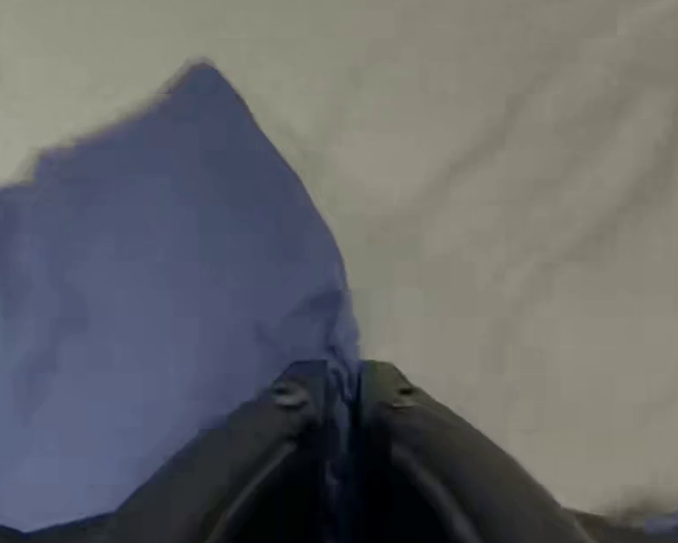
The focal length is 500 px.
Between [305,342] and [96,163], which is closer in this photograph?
[305,342]

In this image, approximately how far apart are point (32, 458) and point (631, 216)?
0.797 feet

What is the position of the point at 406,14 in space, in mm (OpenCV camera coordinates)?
(35, -128, 224)

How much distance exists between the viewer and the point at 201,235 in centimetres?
16.8

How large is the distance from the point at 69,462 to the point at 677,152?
273mm

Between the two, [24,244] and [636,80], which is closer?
[24,244]

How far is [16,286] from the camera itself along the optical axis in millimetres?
167

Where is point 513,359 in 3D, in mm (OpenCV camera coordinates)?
(60, 32, 166)

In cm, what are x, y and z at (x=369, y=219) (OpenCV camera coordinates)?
(1.1, -2.0, 18.7)

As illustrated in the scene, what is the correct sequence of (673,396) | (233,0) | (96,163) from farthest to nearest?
(233,0) → (96,163) → (673,396)

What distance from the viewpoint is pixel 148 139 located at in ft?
0.596

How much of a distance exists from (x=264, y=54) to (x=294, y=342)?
14.1 cm

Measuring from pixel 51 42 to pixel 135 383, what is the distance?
0.210m

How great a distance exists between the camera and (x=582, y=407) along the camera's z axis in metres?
0.158

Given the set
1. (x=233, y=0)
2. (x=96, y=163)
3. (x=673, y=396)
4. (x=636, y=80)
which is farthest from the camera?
(x=233, y=0)

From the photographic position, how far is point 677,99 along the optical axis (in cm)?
19.6

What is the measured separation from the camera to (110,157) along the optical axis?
180 millimetres

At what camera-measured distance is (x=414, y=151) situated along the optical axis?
19.6 centimetres

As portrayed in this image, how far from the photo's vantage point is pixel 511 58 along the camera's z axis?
210mm

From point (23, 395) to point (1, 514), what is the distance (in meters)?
0.048

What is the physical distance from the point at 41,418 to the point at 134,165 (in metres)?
0.101

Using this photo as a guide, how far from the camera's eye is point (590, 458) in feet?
0.497
